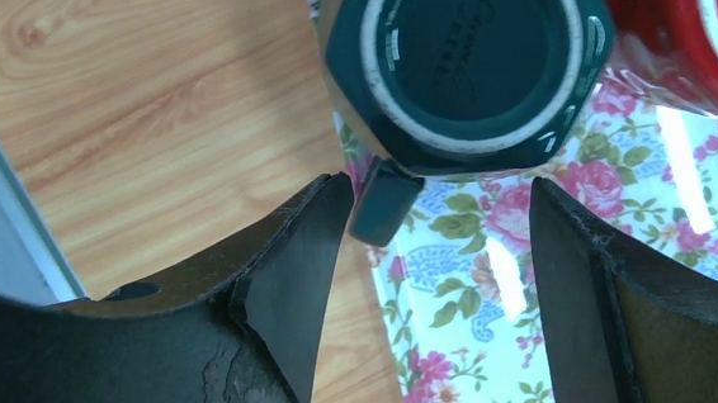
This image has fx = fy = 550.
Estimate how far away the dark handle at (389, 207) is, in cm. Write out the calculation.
Actual span ≈ 1.5 cm
Edge pixels: (361, 193), (405, 215)
Span in the image = √((405 − 361)² + (215 − 193)²) = 49 px
Distance = focal length × actual span / span in the image = 550 × 1.5 / 49 = 16.8 cm
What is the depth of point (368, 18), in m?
0.117
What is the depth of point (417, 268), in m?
0.240
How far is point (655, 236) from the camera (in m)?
0.240
